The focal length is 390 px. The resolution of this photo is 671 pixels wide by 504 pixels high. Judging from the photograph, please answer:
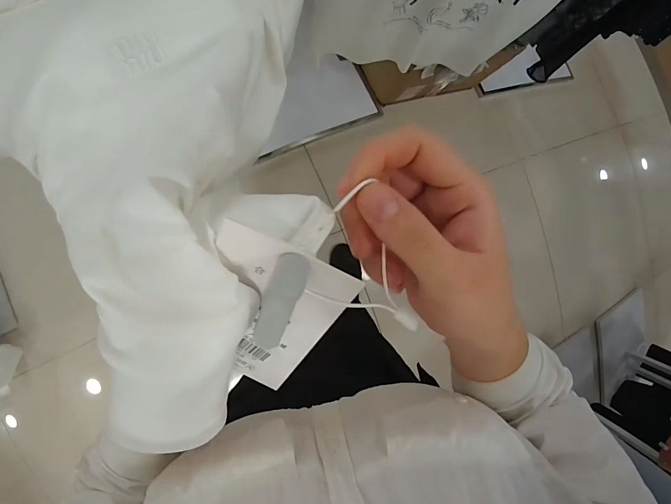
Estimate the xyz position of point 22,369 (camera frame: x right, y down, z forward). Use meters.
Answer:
(-1.270, 0.450, 1.158)

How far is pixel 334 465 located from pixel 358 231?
0.15 meters

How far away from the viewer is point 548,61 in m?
0.81

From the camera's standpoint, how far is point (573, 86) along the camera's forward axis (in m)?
1.50

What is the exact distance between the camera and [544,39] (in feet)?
2.53

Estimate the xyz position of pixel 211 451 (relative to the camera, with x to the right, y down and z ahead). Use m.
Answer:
(-0.077, 0.128, 0.216)

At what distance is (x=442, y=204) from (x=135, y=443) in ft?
0.69

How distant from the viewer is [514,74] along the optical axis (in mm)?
1413

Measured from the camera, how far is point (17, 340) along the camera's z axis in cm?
114.7

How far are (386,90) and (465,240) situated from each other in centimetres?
121.1

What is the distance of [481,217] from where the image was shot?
6.22 inches

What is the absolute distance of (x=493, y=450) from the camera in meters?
0.20

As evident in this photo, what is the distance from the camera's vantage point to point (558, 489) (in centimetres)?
17.6

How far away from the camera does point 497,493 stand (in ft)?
0.59

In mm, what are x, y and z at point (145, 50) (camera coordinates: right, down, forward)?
(-154, -185, 280)
